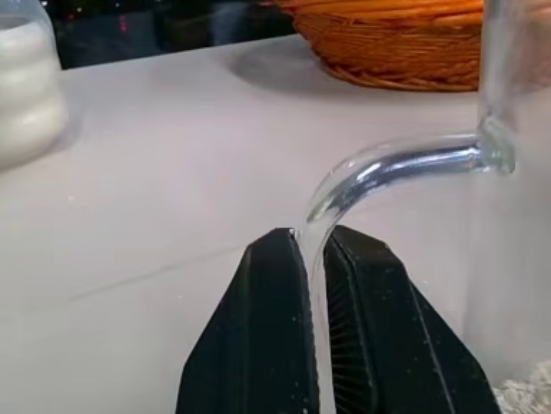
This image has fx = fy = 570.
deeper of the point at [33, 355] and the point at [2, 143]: the point at [2, 143]
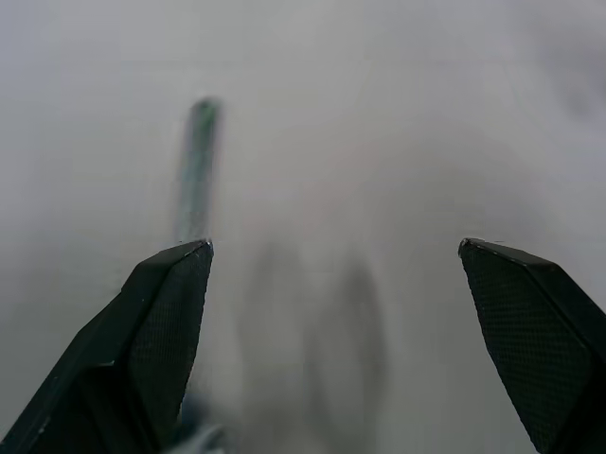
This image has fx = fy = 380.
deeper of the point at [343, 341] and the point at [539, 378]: the point at [343, 341]
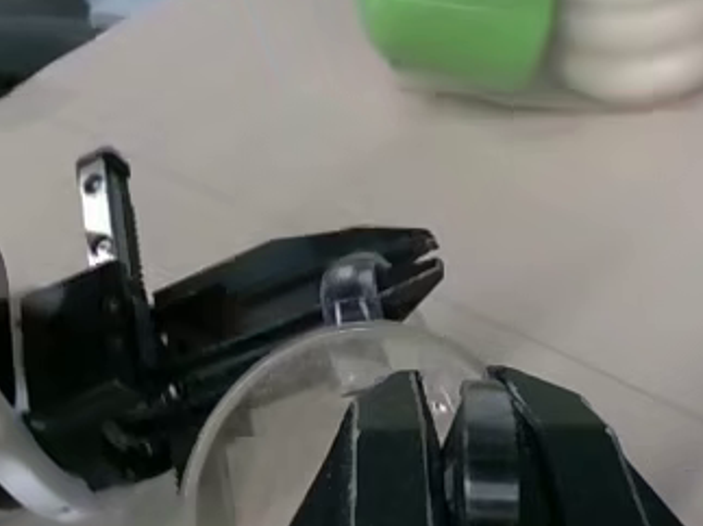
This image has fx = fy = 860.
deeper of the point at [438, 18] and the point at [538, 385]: the point at [438, 18]
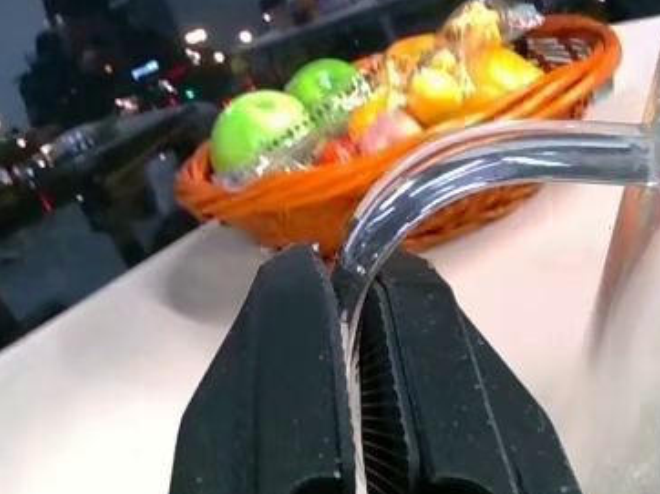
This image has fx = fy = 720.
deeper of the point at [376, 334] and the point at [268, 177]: the point at [268, 177]
